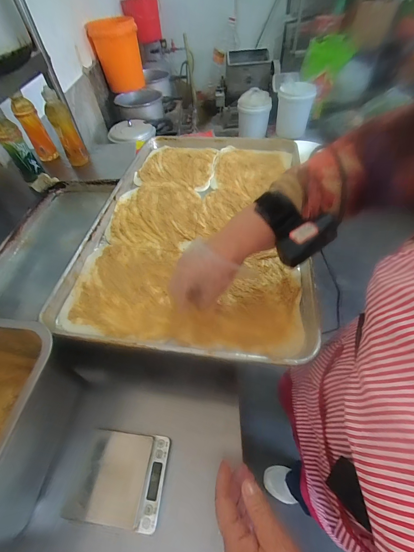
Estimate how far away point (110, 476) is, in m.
0.35
